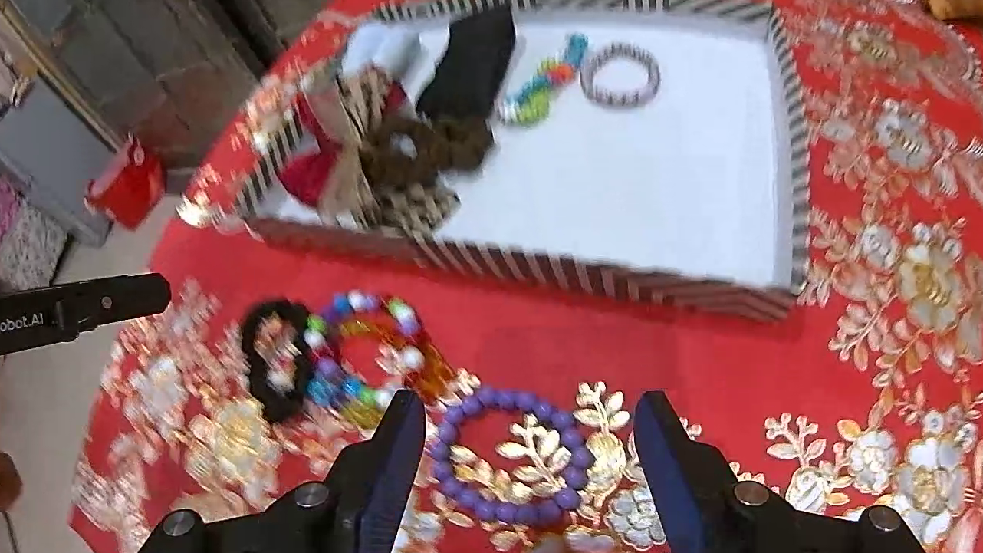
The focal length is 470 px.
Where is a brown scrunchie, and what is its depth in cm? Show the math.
Position in the image: (447, 144)
Endpoints: (360, 153), (489, 149)
Apparent span = sqrt((489 - 360)^2 + (153 - 149)^2) = 129 px
Physical span: about 7.5 cm
Depth = focal length * physical span / apparent span = 470 * 7.5 / 129 = 27.3 cm
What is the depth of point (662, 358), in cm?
20.5
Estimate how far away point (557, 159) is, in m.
0.269
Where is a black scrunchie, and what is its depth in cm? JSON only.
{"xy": [281, 403], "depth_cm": 23.1}
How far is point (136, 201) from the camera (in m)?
1.777
